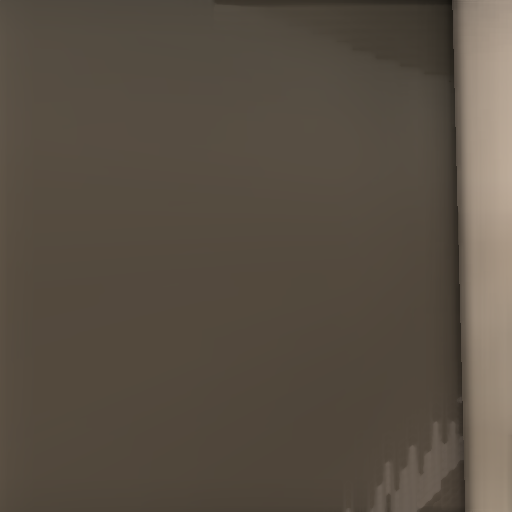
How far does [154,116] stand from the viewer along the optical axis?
0.313ft

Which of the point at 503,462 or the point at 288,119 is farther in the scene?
the point at 503,462

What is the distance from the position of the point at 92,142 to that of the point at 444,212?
0.552 feet

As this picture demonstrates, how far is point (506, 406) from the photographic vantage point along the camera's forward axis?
21.9 centimetres

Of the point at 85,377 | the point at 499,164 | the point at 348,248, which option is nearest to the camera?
the point at 85,377

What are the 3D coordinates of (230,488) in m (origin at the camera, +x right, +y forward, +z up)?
(-0.006, 0.114, -0.057)

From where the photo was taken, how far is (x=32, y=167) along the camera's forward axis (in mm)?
78

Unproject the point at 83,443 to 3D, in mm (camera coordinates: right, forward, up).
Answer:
(-32, 86, -34)

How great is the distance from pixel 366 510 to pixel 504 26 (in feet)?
0.656

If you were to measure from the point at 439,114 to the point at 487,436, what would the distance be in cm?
15.4

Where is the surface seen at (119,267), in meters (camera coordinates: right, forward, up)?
(-0.026, 0.090, -0.002)

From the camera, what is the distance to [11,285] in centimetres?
7.6

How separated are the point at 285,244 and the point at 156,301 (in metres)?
0.044

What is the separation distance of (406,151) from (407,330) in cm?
7.0

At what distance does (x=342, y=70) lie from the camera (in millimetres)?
146

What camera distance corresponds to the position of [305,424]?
136 mm

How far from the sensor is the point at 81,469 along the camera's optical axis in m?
0.086

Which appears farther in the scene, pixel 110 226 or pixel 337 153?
pixel 337 153

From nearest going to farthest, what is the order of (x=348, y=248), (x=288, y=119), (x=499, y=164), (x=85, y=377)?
(x=85, y=377) → (x=288, y=119) → (x=348, y=248) → (x=499, y=164)

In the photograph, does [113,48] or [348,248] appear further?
[348,248]

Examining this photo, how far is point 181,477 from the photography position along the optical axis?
10.3 centimetres

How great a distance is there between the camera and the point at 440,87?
0.202m

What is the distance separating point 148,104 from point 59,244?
34 millimetres
